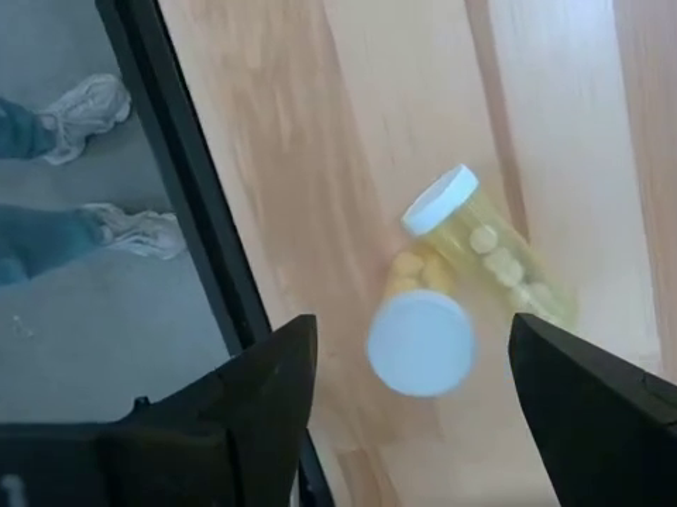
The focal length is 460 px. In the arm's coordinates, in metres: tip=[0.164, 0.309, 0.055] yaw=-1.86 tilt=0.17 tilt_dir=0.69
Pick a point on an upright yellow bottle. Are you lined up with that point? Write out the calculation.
Upright yellow bottle: at (421, 342)
Where the gripper would land: (416, 332)
Error right in the image ≈ 0.002 m
Error up in the image ≈ -0.003 m
Image right, in the arm's axes = (cos(yaw), sin(yaw)) = (cos(-1.86), sin(-1.86)) = (-0.285, -0.958)
Image up, in the arm's axes = (-sin(yaw), cos(yaw)) = (0.958, -0.285)
Move = error right * image right + error up * image up = 0.002 * (-0.285, -0.958) + (-0.003) * (0.958, -0.285) = (-0.003, -0.001) m
Target = tip + move = (0.164, 0.309) + (-0.003, -0.001) = (0.161, 0.308) m
Distance to move = sqrt((-0.003)^2 + (-0.001)^2) = 0.003 m
Lined up (within 0.02 m)? 0.003 < 0.02, so yes
